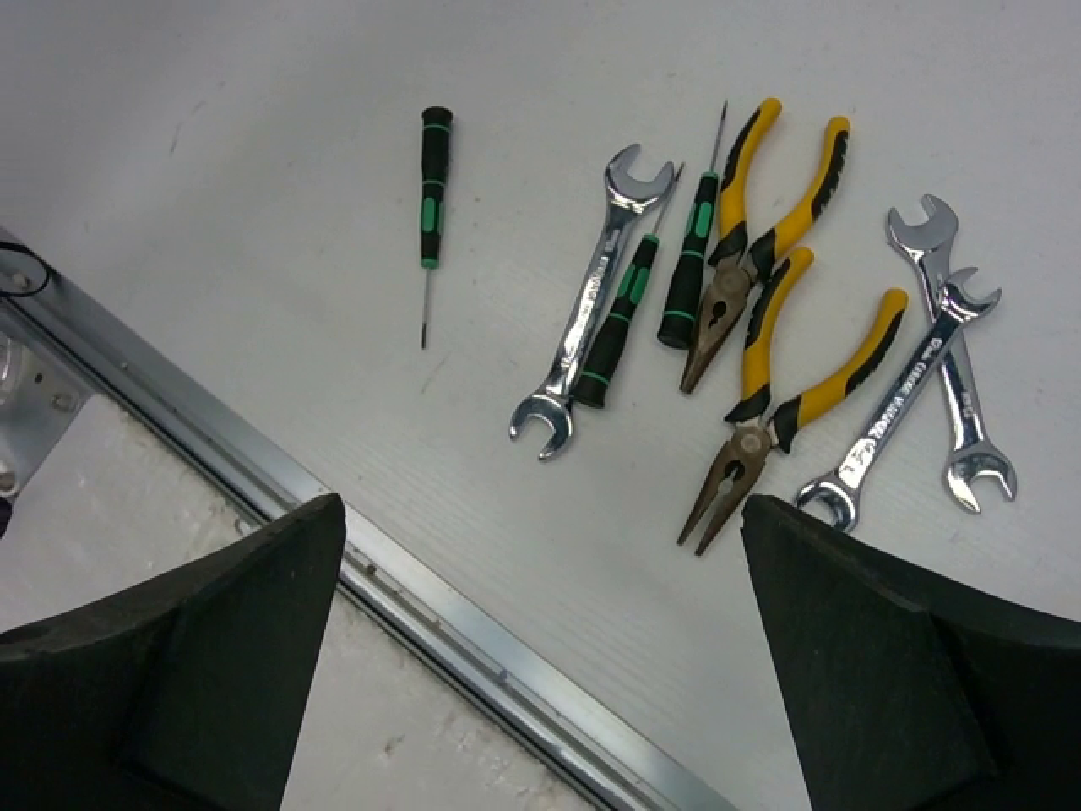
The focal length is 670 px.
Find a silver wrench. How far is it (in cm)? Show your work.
Position in the image: (838, 489)
Opposite edges: (827, 507), (968, 296)
Span in pixels = √((968 − 827)² + (507 − 296)²) = 254 px
True span ≈ 12.3 cm
Depth = focal length × true span ÷ span in pixels = 670 × 12.3 ÷ 254 = 32.4 cm
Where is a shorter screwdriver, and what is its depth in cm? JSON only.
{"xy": [610, 342], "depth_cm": 34.6}
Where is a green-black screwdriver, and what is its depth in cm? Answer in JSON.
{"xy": [436, 117], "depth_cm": 39.6}
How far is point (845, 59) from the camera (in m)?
0.362
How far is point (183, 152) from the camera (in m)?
0.450
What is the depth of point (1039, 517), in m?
0.298
